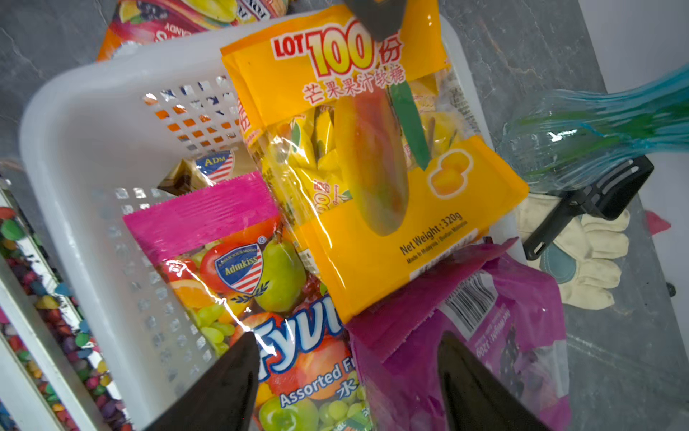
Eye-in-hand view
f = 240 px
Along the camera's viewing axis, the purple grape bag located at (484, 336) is 14.2 cm out.
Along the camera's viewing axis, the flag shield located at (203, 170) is 17.3 cm out.
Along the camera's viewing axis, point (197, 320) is 15.9 cm out.
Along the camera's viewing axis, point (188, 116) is 15.8 cm out.
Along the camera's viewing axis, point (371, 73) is 13.5 cm out.
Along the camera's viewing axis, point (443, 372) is 9.3 cm out.
